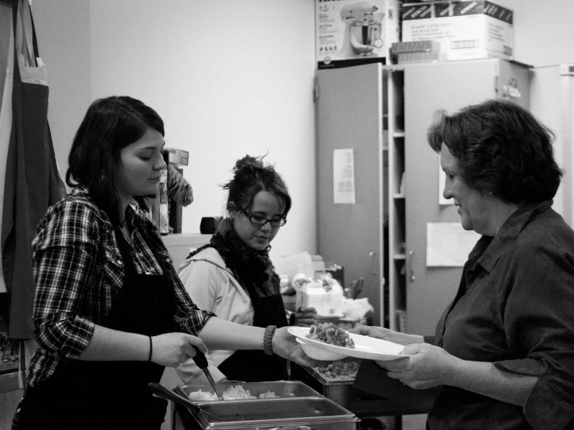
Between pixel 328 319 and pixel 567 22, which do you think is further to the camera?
pixel 567 22

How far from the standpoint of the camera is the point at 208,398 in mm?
2106

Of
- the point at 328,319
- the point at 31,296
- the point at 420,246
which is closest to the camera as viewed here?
the point at 31,296

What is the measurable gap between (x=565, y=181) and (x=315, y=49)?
206cm

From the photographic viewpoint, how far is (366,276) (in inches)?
207

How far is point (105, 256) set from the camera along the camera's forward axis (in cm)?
170

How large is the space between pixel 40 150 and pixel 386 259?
10.3 feet

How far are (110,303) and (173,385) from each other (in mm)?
1307

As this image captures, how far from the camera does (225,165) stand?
4533 millimetres

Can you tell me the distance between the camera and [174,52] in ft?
13.6

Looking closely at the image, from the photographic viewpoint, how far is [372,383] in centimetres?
191

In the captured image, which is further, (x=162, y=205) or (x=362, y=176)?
(x=362, y=176)

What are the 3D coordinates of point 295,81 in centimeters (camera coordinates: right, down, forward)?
(6, -96, 532)

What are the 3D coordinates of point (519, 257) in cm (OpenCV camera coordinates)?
(50, 9, 161)

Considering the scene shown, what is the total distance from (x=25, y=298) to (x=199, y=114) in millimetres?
2029

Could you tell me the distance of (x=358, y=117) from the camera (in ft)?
17.3

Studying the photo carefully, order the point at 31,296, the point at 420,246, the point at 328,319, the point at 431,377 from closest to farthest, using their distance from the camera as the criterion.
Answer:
the point at 431,377
the point at 31,296
the point at 328,319
the point at 420,246

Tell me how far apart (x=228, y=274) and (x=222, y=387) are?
49 centimetres

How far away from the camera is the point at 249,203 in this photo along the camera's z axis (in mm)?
2680

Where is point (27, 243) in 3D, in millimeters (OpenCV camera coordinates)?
(-899, 98, 2548)

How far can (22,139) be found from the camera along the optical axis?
8.46 ft

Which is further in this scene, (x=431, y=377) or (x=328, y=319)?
(x=328, y=319)

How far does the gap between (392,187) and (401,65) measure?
2.81 ft
